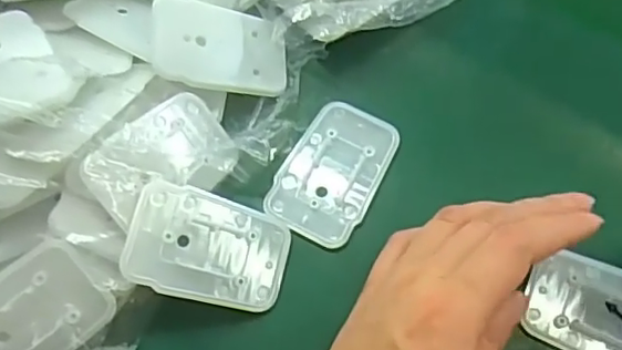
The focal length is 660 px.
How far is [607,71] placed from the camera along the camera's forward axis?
13.26 inches

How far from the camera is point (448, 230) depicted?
0.853ft

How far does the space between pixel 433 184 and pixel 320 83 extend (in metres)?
0.077

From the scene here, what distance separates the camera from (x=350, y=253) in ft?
0.992

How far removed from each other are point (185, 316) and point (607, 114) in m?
0.228

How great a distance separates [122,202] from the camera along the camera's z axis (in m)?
0.278

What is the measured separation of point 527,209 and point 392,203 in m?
0.075

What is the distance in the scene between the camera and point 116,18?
1.065 feet

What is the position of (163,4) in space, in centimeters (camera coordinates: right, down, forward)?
(-6.8, -7.9, 30.6)

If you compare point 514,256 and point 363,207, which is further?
point 363,207

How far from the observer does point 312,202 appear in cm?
30.9

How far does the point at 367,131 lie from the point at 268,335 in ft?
0.352

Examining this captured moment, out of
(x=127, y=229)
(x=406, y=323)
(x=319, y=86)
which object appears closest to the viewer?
(x=406, y=323)

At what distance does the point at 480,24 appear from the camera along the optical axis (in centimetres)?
34.9

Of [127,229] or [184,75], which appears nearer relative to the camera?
[127,229]

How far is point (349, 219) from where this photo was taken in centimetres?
30.6

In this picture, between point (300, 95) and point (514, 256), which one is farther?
point (300, 95)

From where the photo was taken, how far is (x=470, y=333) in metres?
0.226

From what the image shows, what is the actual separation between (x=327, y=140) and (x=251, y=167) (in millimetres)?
40

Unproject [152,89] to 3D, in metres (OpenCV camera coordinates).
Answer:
(-0.073, -0.039, 0.303)

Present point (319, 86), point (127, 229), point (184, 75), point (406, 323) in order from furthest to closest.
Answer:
point (319, 86) → point (184, 75) → point (127, 229) → point (406, 323)

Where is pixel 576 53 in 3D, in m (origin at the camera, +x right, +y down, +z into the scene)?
(0.139, -0.064, 0.341)

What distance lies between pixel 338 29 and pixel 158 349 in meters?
0.167
